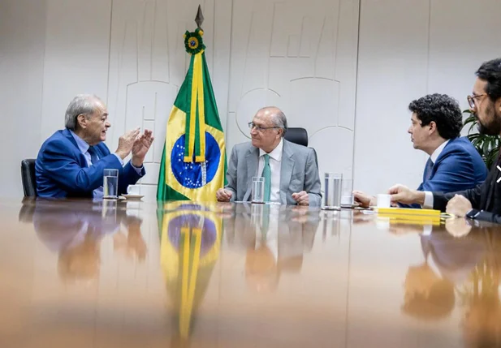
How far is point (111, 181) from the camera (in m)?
2.490
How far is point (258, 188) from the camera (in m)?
2.924
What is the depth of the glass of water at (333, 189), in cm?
242.4
